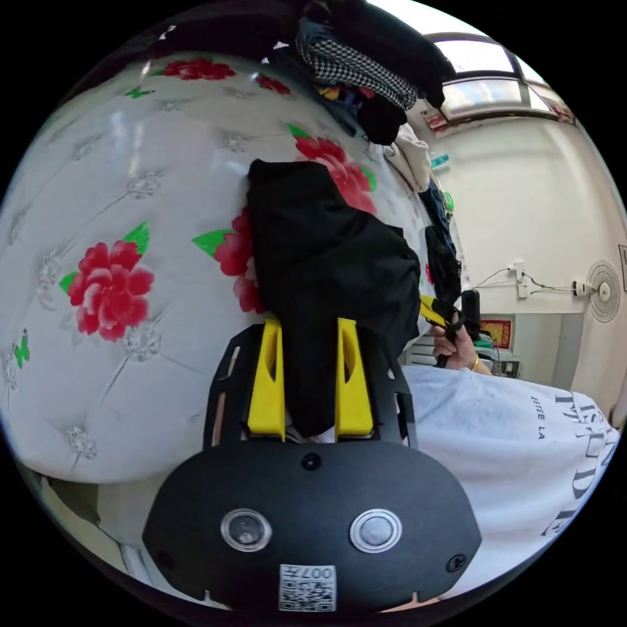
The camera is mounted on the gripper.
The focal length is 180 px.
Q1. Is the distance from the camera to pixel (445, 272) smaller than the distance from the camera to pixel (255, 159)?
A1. no

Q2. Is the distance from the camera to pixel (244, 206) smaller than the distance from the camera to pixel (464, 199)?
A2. yes

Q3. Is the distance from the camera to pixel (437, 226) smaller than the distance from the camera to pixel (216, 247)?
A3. no

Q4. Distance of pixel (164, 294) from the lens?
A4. 127 millimeters

